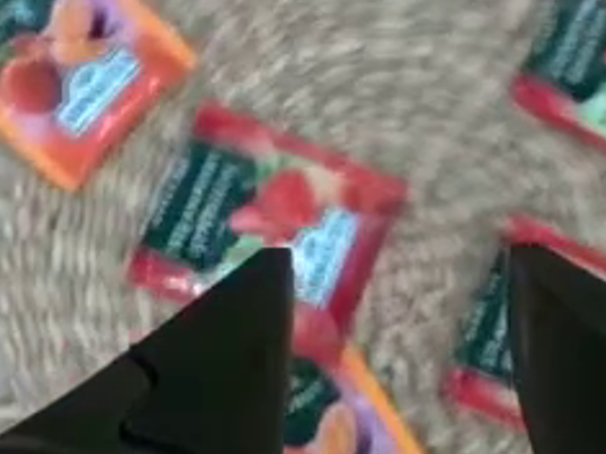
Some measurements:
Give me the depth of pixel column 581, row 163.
It's 29.6 centimetres away.
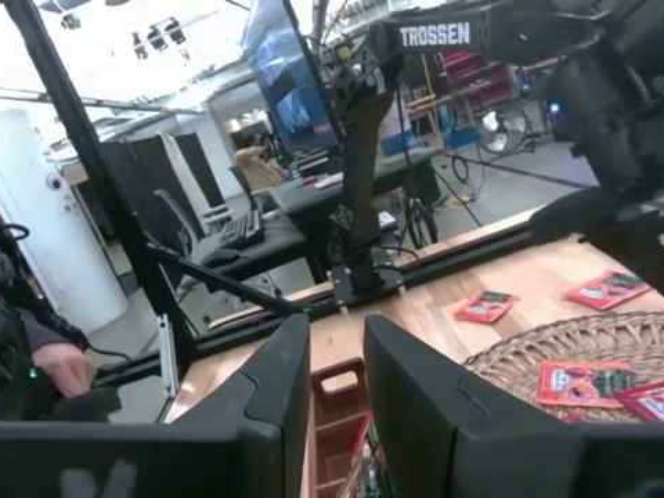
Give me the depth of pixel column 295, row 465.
It's 7.6 centimetres away.
